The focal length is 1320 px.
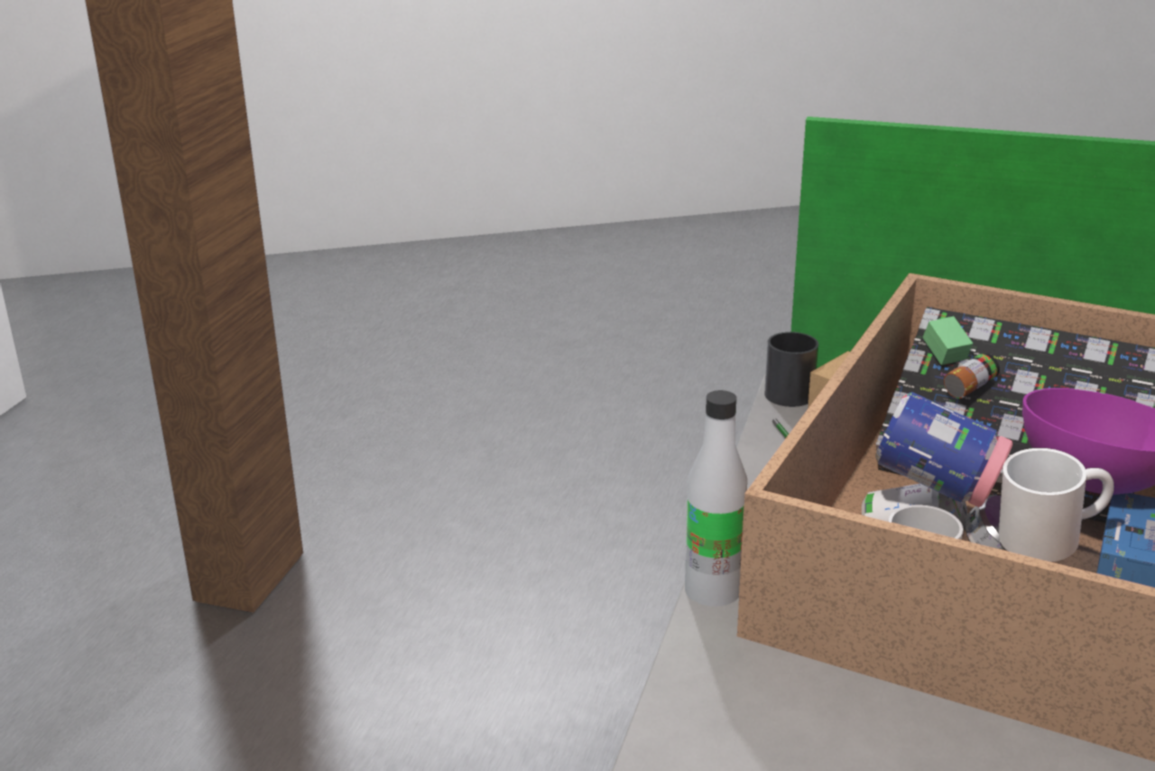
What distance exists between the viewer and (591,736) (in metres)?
2.40

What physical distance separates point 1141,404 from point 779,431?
0.43 m

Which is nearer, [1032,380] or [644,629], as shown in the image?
[1032,380]

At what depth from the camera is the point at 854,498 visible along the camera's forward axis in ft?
5.10

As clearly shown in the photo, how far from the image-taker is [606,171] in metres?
4.65

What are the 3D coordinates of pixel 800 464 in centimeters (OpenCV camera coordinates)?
(23.2, 8.2, 137.2)

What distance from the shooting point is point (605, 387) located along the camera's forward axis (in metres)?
3.61

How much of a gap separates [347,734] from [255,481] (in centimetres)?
56.1

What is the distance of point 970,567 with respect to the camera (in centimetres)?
117.6

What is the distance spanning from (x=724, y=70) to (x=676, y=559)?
225.9cm

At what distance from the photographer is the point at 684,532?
2979 millimetres

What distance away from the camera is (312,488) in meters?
3.16

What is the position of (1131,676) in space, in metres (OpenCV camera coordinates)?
(0.480, 0.253, 1.147)

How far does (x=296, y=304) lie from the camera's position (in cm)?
412.5

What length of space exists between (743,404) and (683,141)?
1.47 metres

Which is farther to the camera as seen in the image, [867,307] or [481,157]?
[481,157]

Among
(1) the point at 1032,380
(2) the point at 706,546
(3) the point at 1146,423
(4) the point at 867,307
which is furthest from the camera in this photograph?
(4) the point at 867,307

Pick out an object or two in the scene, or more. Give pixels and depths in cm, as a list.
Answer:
- bottle (716, 508): 132.3 cm
- block (947, 340): 159.3 cm
